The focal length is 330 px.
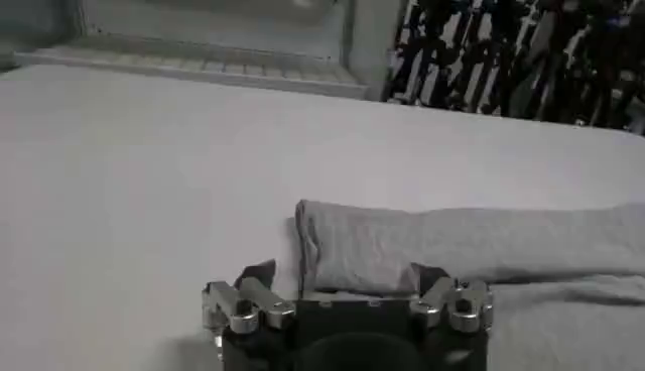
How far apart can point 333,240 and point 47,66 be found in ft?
1.979

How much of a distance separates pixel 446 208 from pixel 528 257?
0.279ft

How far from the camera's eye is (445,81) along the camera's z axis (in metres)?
1.042

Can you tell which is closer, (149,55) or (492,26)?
(149,55)

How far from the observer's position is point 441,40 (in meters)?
1.121

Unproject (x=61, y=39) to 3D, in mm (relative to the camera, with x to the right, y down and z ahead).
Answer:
(-817, -468, 1031)

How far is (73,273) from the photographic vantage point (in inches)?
8.06

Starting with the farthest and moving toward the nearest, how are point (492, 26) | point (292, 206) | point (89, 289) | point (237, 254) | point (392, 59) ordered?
point (492, 26)
point (392, 59)
point (292, 206)
point (237, 254)
point (89, 289)

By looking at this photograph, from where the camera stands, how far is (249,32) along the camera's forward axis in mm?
1213

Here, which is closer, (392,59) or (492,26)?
(392,59)

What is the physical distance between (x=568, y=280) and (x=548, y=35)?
136.7 centimetres

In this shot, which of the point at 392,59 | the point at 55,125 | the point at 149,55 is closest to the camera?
the point at 55,125

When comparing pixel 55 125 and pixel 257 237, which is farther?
pixel 55 125

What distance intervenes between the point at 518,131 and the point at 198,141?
569mm

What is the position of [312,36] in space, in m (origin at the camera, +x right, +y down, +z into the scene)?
(-0.040, -0.578, 1.253)

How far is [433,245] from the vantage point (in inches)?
11.08

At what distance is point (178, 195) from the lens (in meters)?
0.293

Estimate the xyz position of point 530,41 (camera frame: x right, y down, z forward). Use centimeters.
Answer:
(84.6, -60.5, 134.7)

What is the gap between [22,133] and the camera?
13.63 inches

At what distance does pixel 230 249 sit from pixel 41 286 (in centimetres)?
11.0

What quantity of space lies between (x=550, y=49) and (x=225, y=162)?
142.2 cm

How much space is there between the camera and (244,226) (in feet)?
0.881

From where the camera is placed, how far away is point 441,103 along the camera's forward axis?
110.7cm
